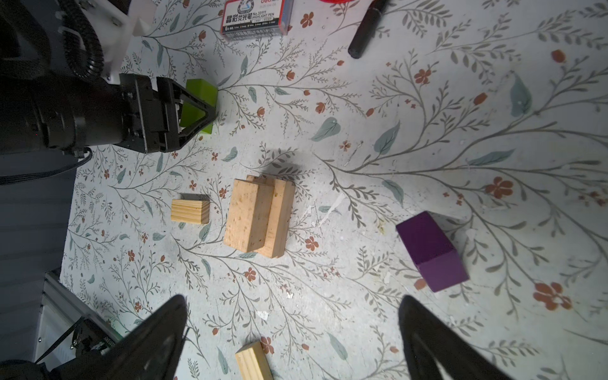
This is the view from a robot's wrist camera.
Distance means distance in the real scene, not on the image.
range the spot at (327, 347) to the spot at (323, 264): 8 cm.
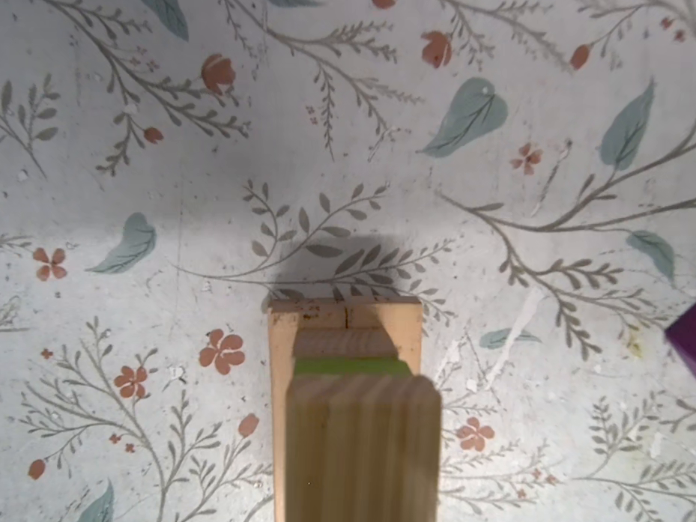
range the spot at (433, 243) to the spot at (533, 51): 7 cm.
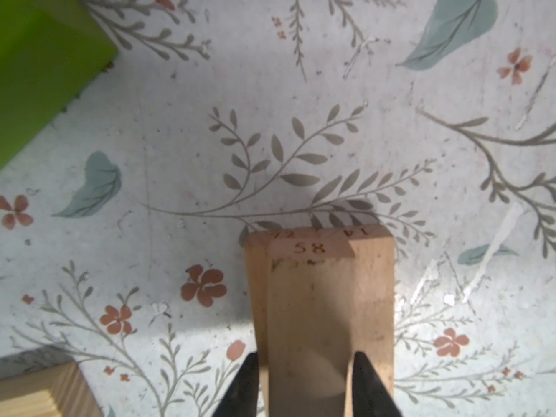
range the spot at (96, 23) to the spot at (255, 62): 5 cm.
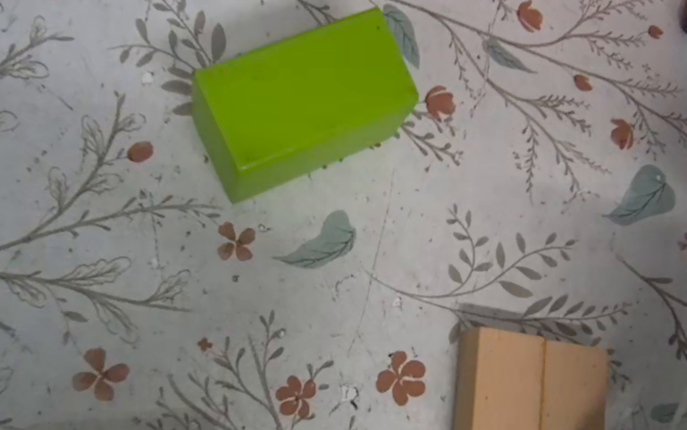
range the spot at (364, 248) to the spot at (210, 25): 9 cm.
